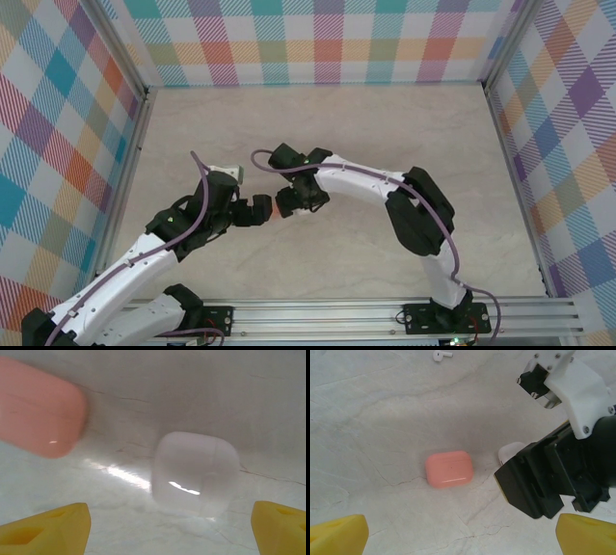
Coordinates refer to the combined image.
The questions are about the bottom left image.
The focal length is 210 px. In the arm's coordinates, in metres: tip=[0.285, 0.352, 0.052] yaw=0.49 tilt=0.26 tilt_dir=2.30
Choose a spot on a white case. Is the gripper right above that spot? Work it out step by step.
White case: pixel (194, 473)
Spot straight below the gripper: (173, 478)
Offset right in the picture ≈ 0.013 m
Offset up in the picture ≈ 0.005 m
Picture right, in the arm's axes = (cos(yaw), sin(yaw)) = (cos(0.49), sin(0.49)) = (0.882, 0.471)
Picture up, in the arm's axes = (-sin(yaw), cos(yaw)) = (-0.471, 0.882)
Move = offset right × picture right + offset up × picture up = 0.013 × (0.882, 0.471) + 0.005 × (-0.471, 0.882) = (0.009, 0.011) m
Target = tip + move = (0.285, 0.352) + (0.009, 0.011) = (0.294, 0.363) m
Length of the move = √(0.009² + 0.011²) = 0.014 m
Lined up (within 0.02 m)? 0.014 < 0.02, so yes
